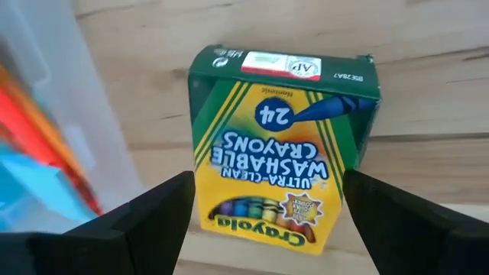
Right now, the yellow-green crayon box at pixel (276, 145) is two centimetres from the gripper tips.
